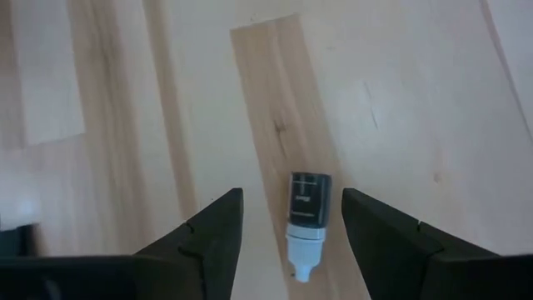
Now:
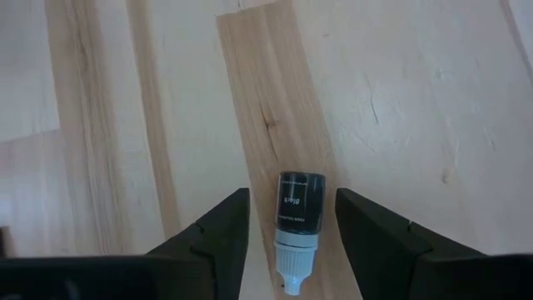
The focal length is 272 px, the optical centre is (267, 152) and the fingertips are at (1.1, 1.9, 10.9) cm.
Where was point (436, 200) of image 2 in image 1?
[430, 197]
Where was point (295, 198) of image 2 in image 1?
[305, 196]
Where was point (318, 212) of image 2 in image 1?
[326, 209]
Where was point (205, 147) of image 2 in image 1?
[221, 149]
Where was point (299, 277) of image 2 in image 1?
[308, 266]
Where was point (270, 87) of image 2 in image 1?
[280, 96]
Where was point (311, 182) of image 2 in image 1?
[319, 182]
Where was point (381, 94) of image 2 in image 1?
[380, 102]
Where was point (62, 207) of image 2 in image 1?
[89, 206]
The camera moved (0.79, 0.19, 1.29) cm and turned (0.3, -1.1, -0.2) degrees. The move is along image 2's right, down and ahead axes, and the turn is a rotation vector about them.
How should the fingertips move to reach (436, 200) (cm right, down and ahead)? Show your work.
Same point in image 1: (430, 197)
Lens distortion: small
Without the rotation = (430, 197) rotated by (-0.3, 1.1, 0.2) degrees = (437, 200)
Shift in x = 437 − 436 = 1 px, too small to triangulate
Depth ≈ 11.7 cm
Right of the camera = (x − centre x) × depth / focal length = (436 − 267) × 11.7 / 272 = 7.3 cm
Down from the camera = (y − centre y) × depth / focal length = (200 − 152) × 11.7 / 272 = 2.1 cm
Offset = (right, down, depth) − fingertips = (7.3, 2.1, 11.7) − (1.1, 1.9, 10.9) = (6.2, 0.2, 0.8) cm
Between the fingers? no
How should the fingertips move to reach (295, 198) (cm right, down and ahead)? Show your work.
Same point in image 1: (305, 196)
Lens distortion: small
Without the rotation = (305, 196) rotated by (-0.3, 1.1, 0.2) degrees = (310, 198)
Shift in x = 310 − 295 = 15 px
Pixels from centre = 310 − 267 = 43 px
Depth = (focal length × move right − pixels from centre × move ahead) / shift = (272 × 0.79 − 43 × 1.29) / 15 = (214.88 − 55.47) / 15 = 159.41 / 15 = 10.6 cm
Right of the camera = (x − centre x) × depth / focal length = (295 − 267) × 10.6 / 272 = 1.1 cm
Down from the camera = (y − centre y) × depth / focal length = (198 − 152) × 10.6 / 272 = 1.8 cm
Offset = (right, down, depth) − fingertips = (1.1, 1.8, 10.6) − (1.1, 1.9, 10.9) = (0.0, -0.1, -0.3) cm
Between the fingers? yes
